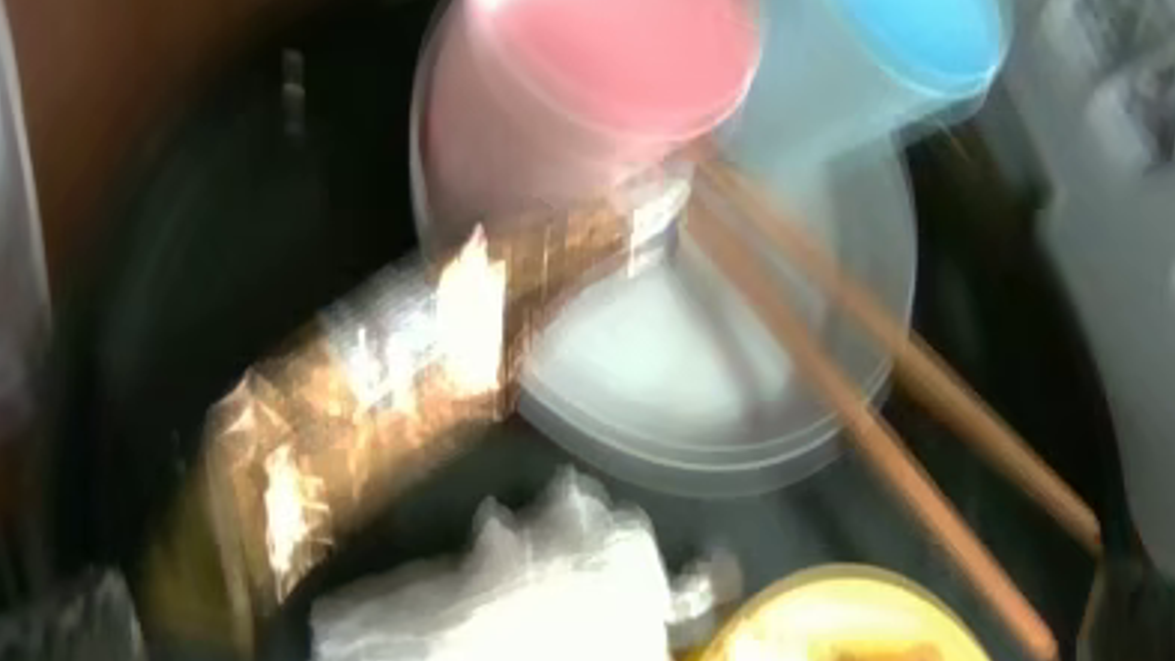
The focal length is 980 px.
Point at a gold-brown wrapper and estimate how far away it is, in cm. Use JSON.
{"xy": [381, 393], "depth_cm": 24.2}
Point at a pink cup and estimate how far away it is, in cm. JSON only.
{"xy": [593, 49], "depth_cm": 24.1}
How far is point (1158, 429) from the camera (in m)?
0.38
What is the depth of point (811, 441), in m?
0.32
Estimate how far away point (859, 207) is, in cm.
36.8
